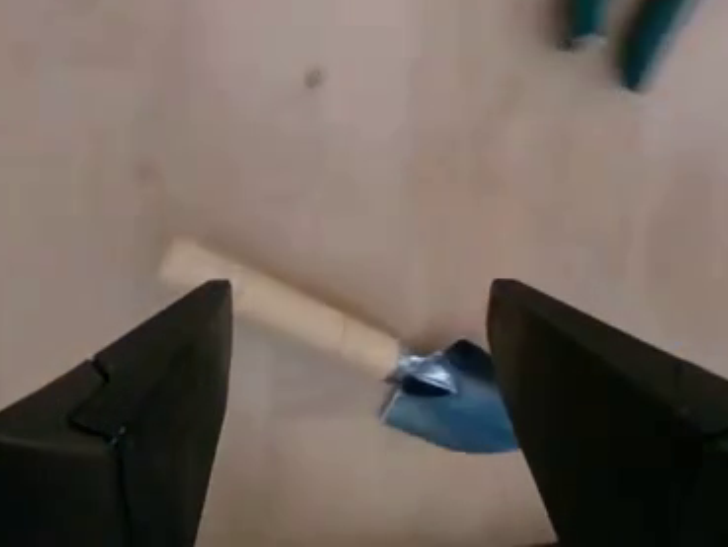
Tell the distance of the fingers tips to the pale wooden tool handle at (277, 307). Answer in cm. The pale wooden tool handle at (277, 307) is 12.7 cm away.
